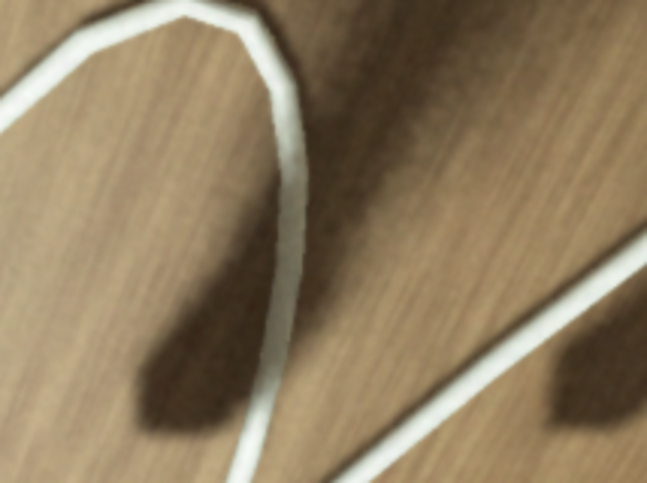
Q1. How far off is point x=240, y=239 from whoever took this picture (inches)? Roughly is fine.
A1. 5 inches, roughly.

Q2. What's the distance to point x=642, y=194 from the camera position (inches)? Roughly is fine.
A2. About 5 inches from the camera.

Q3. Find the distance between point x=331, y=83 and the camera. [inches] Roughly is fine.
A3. Around 4 inches.

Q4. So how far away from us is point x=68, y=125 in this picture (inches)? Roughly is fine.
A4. 4 inches, roughly.

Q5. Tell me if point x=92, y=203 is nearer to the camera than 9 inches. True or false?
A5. true

